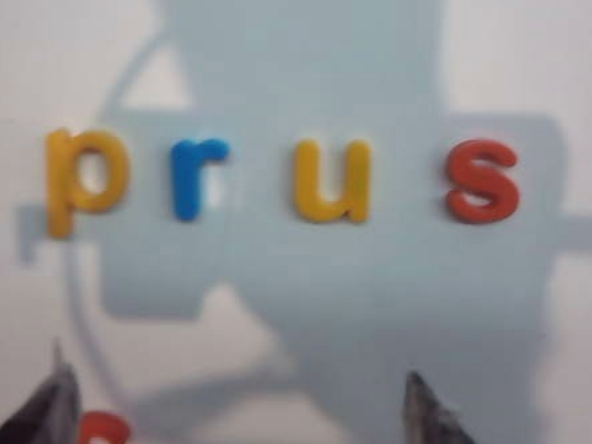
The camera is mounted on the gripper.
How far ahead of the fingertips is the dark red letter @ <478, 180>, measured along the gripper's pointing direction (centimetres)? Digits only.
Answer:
8.1
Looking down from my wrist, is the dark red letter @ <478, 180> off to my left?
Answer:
no
